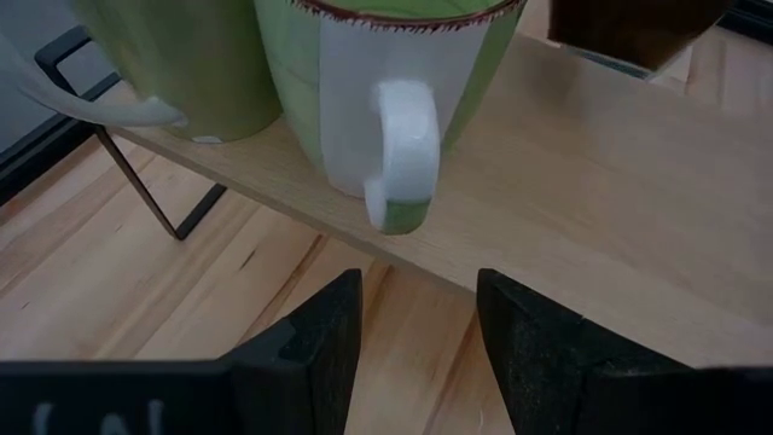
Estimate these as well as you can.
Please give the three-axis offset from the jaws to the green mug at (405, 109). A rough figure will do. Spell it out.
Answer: Left: one centimetre, up: five centimetres, forward: two centimetres.
